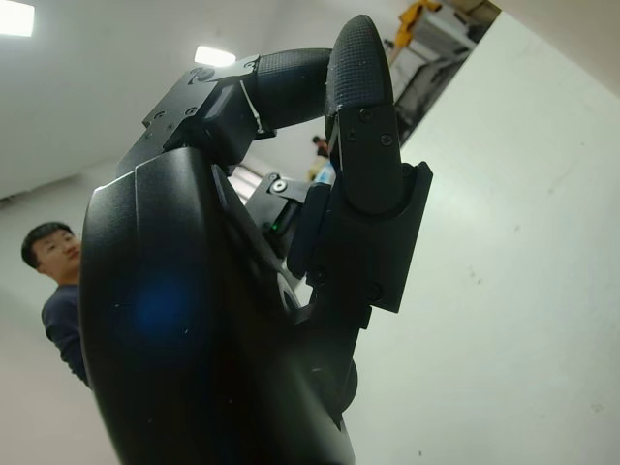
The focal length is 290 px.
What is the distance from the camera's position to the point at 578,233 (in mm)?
149

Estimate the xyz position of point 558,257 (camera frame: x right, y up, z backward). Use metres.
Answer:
(0.137, -0.017, -0.153)

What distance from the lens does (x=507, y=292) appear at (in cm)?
17.3

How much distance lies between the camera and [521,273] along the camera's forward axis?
170 mm

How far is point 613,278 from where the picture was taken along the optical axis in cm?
12.2

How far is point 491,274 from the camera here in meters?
0.193

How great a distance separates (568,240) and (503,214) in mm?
63

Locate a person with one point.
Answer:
(61,292)

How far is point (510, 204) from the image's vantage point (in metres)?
0.212

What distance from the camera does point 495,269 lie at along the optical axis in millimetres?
191

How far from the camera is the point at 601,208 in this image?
144mm

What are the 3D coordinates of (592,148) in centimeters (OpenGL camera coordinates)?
(17.2, 4.5, -16.7)
